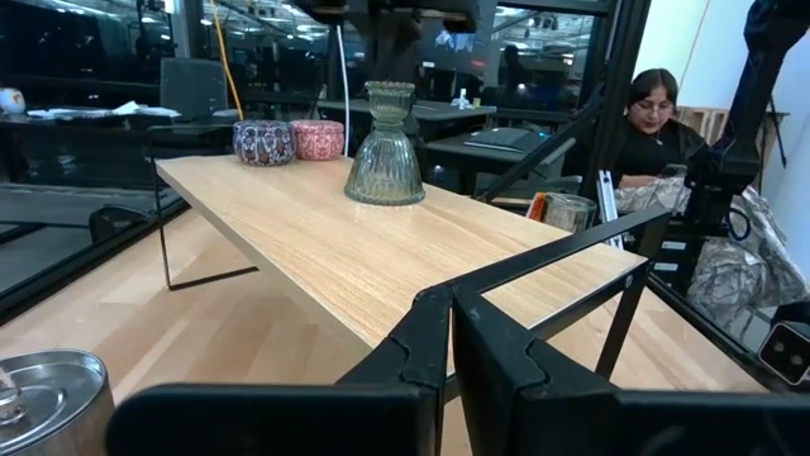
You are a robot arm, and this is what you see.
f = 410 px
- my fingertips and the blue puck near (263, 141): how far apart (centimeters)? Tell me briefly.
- 35.1 centimetres in a straight line.
